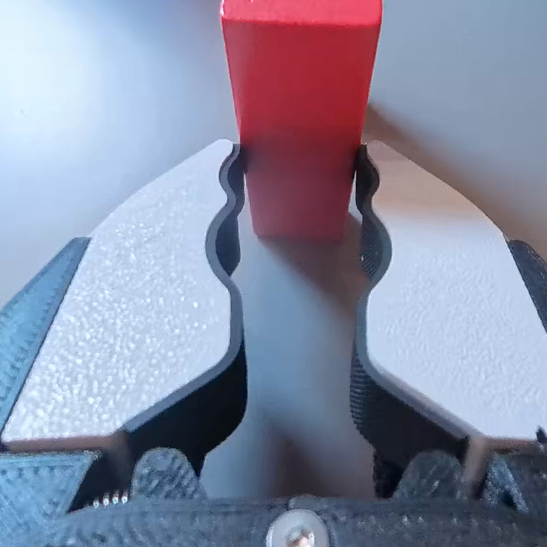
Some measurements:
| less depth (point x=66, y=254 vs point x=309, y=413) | point x=66, y=254 |
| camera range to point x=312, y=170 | 0.13 meters |
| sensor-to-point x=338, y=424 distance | 0.15 meters |
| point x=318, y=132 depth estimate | 0.11 meters |
